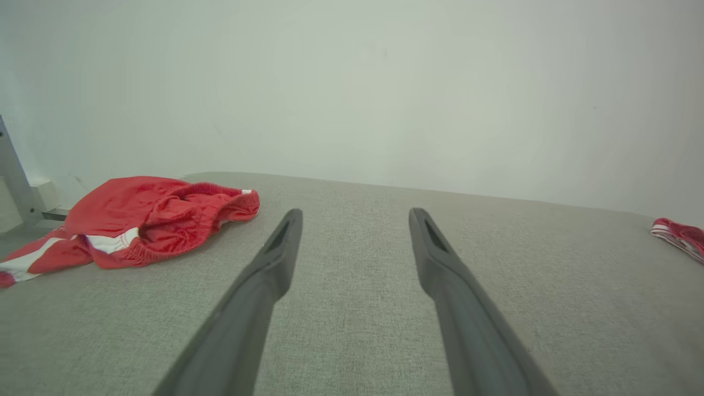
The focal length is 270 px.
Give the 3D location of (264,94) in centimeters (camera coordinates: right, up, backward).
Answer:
(-20.7, 22.9, -64.9)

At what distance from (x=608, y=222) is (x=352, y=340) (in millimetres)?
503

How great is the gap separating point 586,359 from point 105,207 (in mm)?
515

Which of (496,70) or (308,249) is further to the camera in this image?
(496,70)

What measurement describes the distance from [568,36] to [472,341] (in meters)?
0.776

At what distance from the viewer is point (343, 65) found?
618 mm

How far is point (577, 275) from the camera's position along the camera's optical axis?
297 mm

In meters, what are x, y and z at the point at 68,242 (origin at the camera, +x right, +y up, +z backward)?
(-0.285, -0.054, -0.261)

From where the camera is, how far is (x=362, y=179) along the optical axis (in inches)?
28.47

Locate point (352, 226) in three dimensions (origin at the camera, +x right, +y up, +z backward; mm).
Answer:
(3, -47, -346)

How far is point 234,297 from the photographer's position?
67 mm

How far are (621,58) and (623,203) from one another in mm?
398

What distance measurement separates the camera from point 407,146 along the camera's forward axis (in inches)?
26.95

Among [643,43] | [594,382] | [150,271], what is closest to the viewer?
[594,382]

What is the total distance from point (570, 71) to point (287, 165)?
71.2 centimetres

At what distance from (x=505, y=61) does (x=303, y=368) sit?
2.291 ft

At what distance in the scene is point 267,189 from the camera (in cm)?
43.7

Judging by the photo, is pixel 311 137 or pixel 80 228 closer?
pixel 80 228

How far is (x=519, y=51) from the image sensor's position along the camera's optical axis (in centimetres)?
58.9

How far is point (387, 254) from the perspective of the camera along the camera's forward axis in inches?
11.74

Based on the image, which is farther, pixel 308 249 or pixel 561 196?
pixel 561 196

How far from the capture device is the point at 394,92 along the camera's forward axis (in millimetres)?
636

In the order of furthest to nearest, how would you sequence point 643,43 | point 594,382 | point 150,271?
point 643,43, point 150,271, point 594,382
